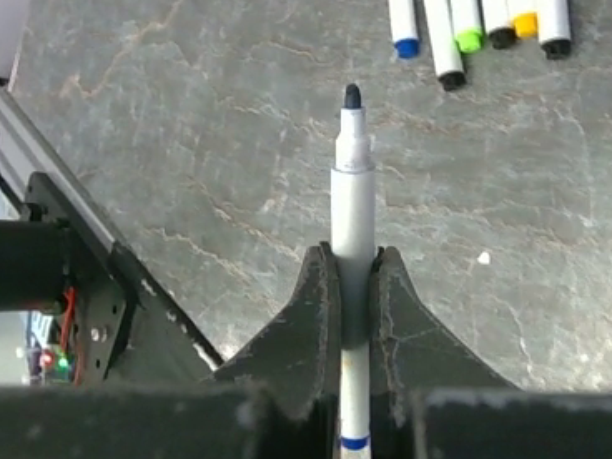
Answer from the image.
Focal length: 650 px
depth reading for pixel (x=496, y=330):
22 cm
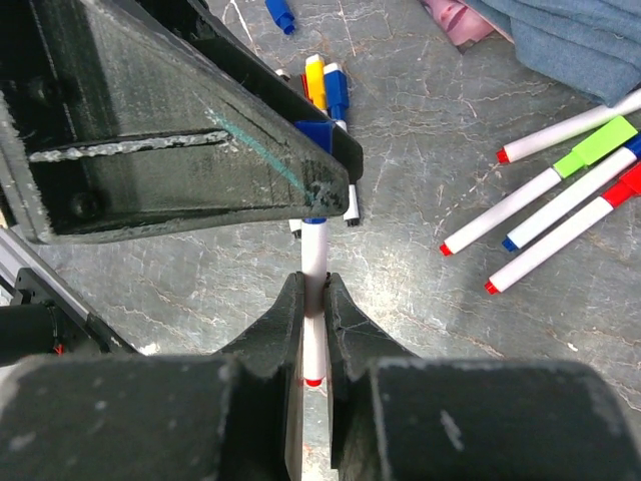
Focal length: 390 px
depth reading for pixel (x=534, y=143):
20 cm
